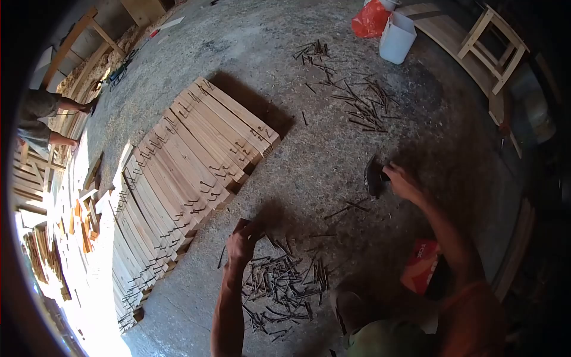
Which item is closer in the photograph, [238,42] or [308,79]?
[308,79]

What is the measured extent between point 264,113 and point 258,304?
0.61 m

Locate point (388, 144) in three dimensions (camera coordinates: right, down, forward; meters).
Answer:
(0.308, -0.112, 0.533)

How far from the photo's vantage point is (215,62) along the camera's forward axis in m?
0.65

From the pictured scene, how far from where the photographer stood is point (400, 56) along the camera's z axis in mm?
538

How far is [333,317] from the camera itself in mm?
450

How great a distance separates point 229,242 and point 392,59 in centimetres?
92.4

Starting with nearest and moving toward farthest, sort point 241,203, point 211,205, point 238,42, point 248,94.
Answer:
1. point 211,205
2. point 241,203
3. point 248,94
4. point 238,42

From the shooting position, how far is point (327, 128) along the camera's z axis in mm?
550

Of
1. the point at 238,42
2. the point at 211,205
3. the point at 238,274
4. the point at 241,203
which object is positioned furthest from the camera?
the point at 238,42

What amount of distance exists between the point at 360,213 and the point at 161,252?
25.66 inches

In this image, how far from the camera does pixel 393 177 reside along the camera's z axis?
428mm

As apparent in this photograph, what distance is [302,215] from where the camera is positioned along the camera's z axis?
0.51 m

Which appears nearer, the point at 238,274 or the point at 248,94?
the point at 238,274

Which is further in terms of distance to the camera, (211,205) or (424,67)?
(424,67)

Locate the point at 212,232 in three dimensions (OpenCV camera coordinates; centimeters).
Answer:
(-25.2, 16.5, 51.2)

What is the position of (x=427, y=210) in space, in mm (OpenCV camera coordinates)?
(314, 74, 341)

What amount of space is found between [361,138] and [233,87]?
486mm

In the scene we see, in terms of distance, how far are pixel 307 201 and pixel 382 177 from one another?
0.785 ft

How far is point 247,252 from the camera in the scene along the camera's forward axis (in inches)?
17.00

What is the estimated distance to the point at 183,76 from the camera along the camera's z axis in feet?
2.14

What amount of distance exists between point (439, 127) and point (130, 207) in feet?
4.16

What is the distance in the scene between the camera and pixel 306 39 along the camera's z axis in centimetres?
64.1
